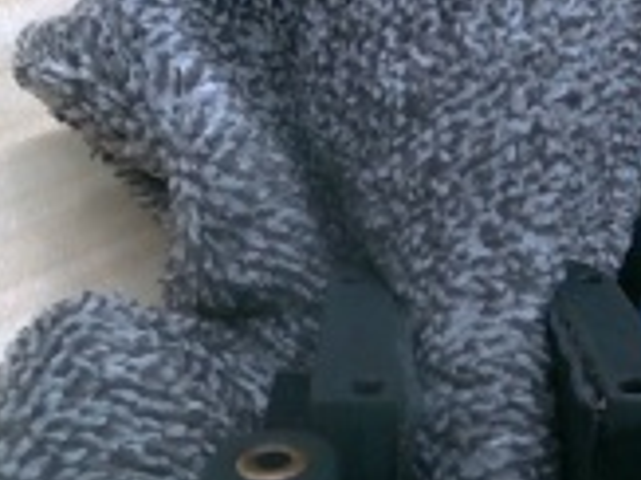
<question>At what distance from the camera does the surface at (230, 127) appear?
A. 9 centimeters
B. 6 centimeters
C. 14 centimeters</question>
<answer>A. 9 centimeters</answer>
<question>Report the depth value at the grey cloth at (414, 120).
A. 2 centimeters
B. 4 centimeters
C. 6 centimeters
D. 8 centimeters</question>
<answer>D. 8 centimeters</answer>
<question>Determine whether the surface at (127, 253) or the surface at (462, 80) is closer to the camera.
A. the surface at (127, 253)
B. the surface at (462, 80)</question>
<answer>B. the surface at (462, 80)</answer>
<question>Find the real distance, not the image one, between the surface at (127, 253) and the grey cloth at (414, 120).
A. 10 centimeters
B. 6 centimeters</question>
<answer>B. 6 centimeters</answer>
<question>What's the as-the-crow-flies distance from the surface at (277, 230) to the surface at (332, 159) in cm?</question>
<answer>1 centimeter.</answer>
